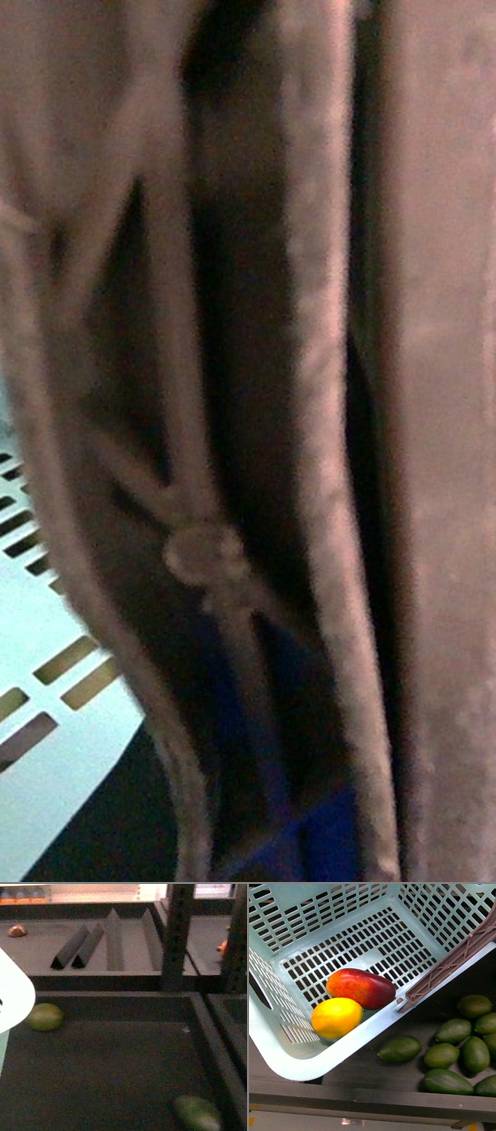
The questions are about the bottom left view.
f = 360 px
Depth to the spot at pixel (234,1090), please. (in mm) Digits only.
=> 643
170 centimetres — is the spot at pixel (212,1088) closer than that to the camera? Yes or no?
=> yes
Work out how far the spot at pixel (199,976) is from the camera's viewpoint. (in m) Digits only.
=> 0.936
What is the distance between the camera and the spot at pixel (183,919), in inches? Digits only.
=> 32.8
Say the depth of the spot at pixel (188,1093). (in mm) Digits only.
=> 703
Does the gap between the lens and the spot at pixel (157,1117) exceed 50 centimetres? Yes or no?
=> yes
